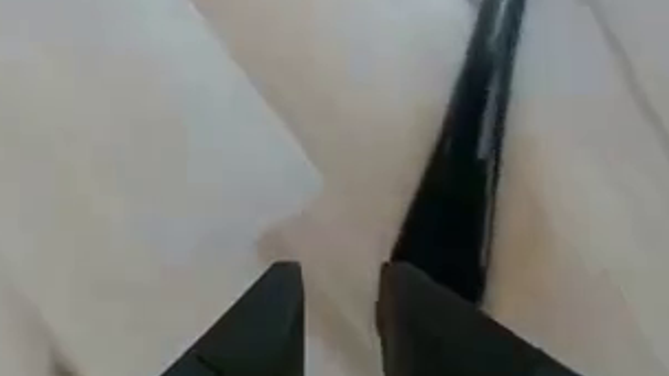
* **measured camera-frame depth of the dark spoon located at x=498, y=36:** 14cm
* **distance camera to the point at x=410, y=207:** 14cm
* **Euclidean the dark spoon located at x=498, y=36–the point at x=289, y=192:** 5cm
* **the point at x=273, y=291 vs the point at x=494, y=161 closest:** the point at x=273, y=291
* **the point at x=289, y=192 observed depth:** 15cm
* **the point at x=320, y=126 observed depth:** 15cm
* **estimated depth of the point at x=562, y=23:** 14cm
